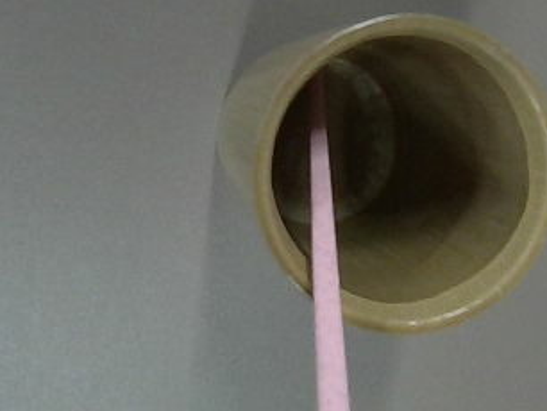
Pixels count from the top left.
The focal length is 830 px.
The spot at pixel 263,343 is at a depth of 34.7 cm.
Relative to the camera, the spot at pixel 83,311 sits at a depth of 33.3 cm.
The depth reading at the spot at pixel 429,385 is 36.1 cm.
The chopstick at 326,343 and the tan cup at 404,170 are 14.6 cm apart.
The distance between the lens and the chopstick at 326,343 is 17.7 cm.
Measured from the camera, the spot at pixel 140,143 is 32.6 cm away.
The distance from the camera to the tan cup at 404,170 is 31.2 cm.
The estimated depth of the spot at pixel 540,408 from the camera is 37.1 cm.
